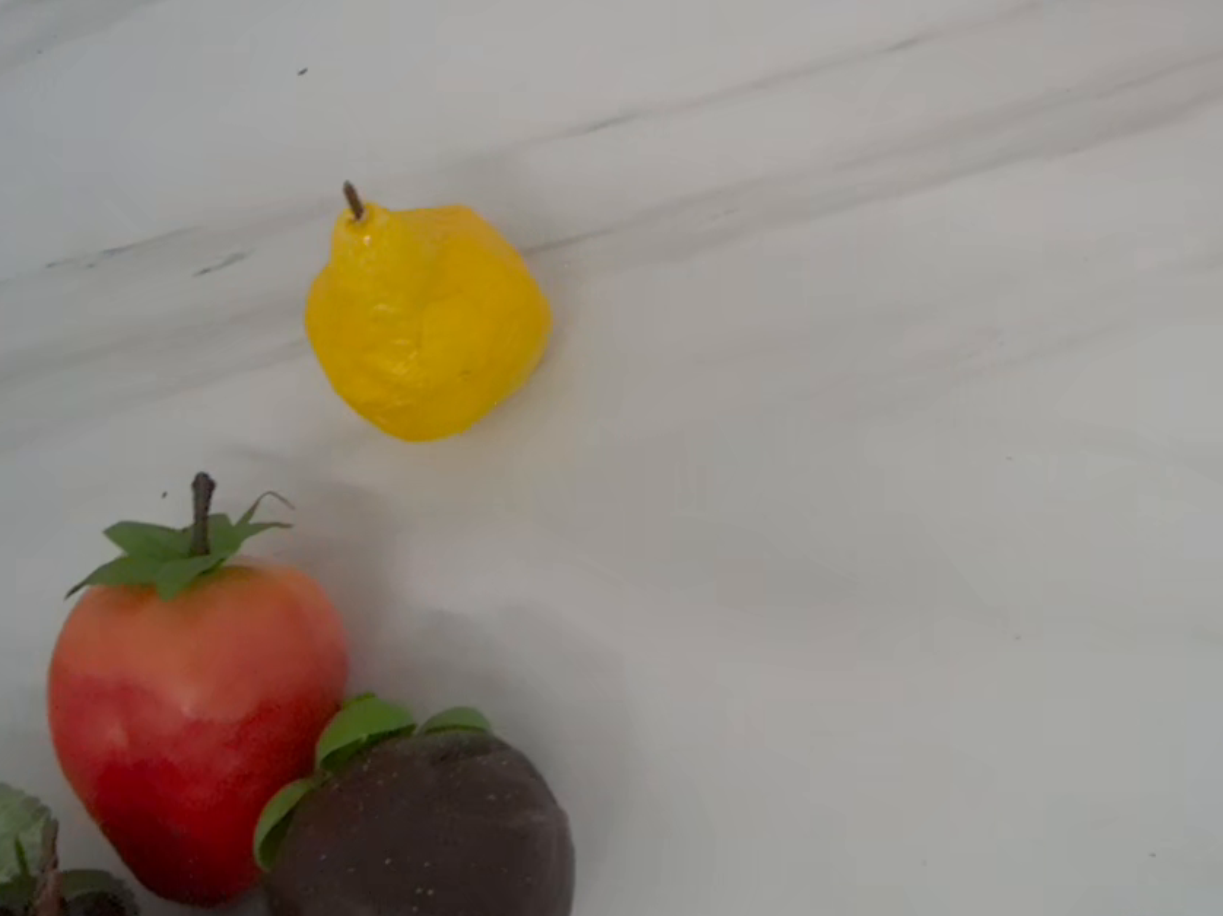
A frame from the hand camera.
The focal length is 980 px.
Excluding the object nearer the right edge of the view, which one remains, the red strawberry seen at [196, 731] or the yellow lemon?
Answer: the red strawberry
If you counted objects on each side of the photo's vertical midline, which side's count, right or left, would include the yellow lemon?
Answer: left
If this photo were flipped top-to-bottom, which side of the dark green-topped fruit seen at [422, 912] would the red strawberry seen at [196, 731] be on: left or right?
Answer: left
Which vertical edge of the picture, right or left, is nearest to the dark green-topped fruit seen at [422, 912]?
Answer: left
